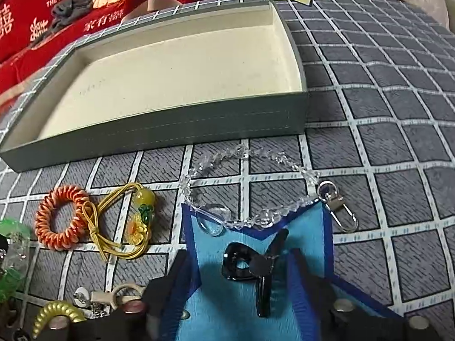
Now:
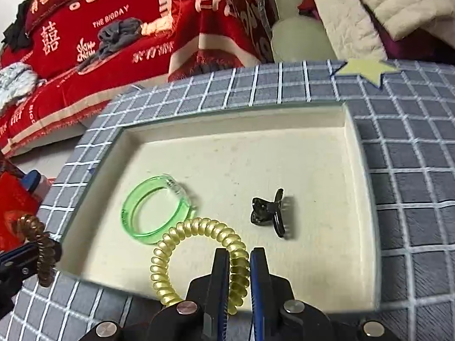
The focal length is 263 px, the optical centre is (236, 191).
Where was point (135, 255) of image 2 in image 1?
hidden
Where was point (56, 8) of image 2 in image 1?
out of view
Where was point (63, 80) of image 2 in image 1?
[16, 59]
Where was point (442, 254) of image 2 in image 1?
[375, 92]
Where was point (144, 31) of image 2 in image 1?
[96, 5]
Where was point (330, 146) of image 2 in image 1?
[258, 35]
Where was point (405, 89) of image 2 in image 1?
[333, 6]
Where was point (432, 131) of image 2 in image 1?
[357, 27]
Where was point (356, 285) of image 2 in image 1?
hidden
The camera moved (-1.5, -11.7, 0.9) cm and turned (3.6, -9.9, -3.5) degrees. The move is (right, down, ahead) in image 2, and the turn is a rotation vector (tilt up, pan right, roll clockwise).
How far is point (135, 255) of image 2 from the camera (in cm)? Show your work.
Same point in image 1: hidden, so can't triangulate
Estimated depth ≈ 23.7 cm
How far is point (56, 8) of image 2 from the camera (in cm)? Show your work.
Same point in image 1: out of view, so can't triangulate
Estimated depth ≈ 119.7 cm
